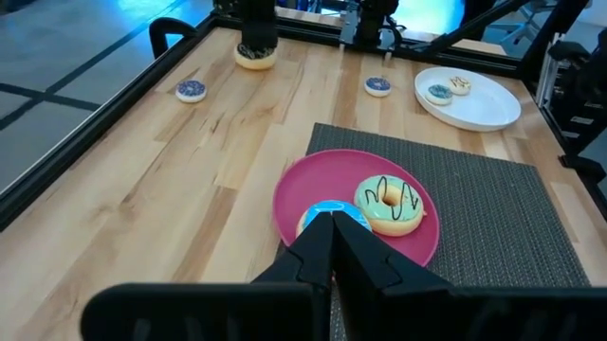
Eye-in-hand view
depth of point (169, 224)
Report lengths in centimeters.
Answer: 35.4
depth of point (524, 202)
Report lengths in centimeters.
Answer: 43.1
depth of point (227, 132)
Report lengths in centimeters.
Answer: 47.3
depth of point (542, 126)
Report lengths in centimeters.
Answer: 57.2
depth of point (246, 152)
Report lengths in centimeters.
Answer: 44.7
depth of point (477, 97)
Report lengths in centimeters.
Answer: 60.2
